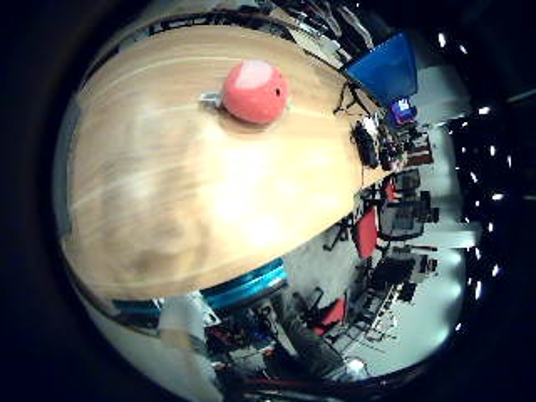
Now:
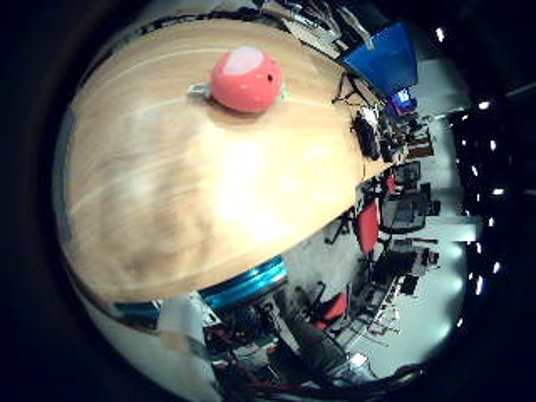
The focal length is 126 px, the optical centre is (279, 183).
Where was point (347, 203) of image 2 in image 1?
[346, 210]
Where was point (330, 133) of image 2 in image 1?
[331, 142]
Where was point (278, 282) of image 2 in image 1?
[277, 285]
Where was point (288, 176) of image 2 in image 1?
[291, 183]
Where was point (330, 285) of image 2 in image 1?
[328, 291]
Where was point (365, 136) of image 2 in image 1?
[365, 145]
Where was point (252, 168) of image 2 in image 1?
[258, 175]
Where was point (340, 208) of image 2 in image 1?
[339, 214]
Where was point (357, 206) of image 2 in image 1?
[356, 214]
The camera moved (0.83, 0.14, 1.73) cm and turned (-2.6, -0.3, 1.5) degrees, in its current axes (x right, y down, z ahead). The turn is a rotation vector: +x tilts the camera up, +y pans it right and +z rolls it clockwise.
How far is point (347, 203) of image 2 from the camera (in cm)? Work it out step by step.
Same point in image 1: (346, 210)
Lens distortion: too large to triangulate
Depth: about 35.4 cm
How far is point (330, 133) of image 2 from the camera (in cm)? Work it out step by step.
Same point in image 1: (331, 142)
Lens distortion: small
With the camera's turn undone = (331, 142) rotated by (2.6, 0.3, -1.5) degrees = (331, 134)
Parallax in x = 331 - 330 = 1 px, too small to triangulate
Depth: about 33.7 cm
